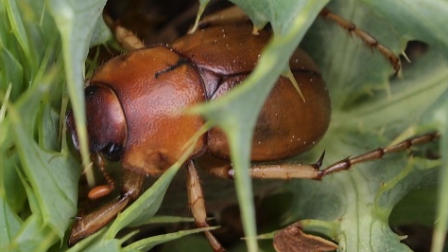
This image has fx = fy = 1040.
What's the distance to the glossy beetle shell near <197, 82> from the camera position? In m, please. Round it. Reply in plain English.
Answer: The glossy beetle shell near <197, 82> lies at roughly 0.06 m from the camera.
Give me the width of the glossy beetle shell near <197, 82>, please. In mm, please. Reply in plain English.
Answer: Measured across, the glossy beetle shell near <197, 82> comes to 7 mm.
